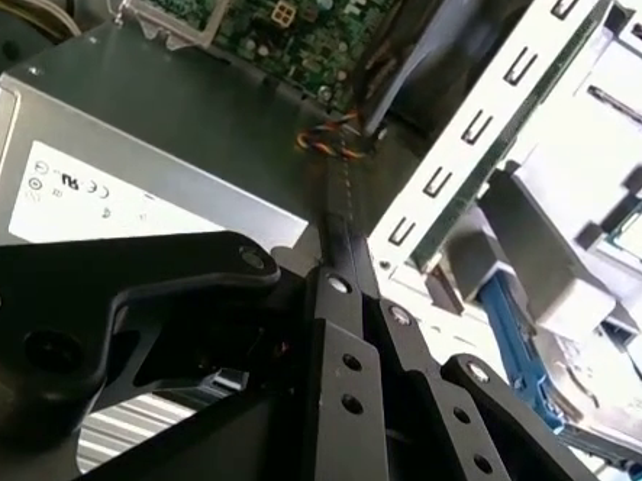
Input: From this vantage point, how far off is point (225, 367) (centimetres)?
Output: about 11.0 cm
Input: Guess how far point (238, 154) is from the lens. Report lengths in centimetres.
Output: about 23.9 cm
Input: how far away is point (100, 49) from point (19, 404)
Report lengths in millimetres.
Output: about 225 mm
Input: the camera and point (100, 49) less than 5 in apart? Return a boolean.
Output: false
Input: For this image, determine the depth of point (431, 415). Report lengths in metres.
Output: about 0.090 m
